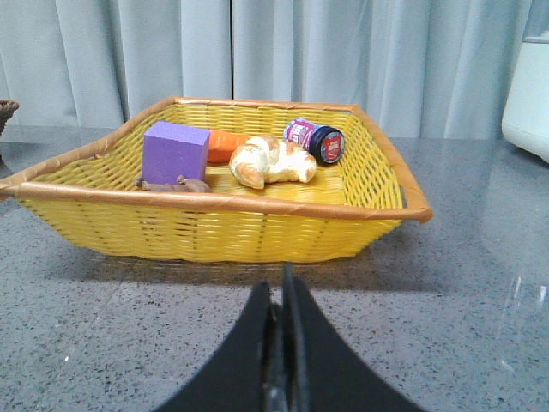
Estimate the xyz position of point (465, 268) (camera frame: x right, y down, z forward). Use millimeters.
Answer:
(153, 57, 336)

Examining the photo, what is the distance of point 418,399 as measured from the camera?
0.216m

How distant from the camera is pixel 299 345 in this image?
80 millimetres

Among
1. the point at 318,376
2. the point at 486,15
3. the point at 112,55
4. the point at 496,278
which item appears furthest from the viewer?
the point at 112,55

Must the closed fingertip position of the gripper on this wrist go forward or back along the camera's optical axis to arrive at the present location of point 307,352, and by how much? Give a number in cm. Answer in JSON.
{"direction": "back", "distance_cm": 3.9}

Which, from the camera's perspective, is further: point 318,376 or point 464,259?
point 464,259

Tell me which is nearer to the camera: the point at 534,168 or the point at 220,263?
the point at 220,263

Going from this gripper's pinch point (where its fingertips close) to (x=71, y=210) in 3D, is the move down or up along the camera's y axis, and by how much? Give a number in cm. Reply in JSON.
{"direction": "up", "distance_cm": 2.2}

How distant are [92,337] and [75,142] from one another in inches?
19.50

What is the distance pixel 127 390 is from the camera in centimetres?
21.8

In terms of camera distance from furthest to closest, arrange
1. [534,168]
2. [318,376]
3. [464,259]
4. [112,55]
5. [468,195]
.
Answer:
[112,55], [534,168], [468,195], [464,259], [318,376]

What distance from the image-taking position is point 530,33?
680 millimetres

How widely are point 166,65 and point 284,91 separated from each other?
211 mm

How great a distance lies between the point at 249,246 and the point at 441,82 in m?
0.582

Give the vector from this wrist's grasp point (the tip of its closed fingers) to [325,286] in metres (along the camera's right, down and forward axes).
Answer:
(0.036, 0.034, 0.191)

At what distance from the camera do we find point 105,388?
0.717 feet

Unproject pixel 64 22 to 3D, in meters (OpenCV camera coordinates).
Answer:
(-0.342, -0.286, 0.704)

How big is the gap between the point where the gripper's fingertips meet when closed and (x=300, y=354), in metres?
0.040

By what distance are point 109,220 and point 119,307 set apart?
0.191 ft

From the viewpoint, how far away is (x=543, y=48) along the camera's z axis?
1.877 ft

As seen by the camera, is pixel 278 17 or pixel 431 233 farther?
pixel 278 17

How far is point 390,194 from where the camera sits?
1.108 feet

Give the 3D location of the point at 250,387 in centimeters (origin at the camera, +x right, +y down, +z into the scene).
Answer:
(-0.3, 3.0, 6.7)

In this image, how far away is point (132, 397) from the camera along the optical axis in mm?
214

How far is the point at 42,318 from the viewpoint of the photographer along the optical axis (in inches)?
10.58

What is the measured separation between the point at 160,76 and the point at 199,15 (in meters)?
0.126

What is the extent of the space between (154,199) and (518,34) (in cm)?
68.5
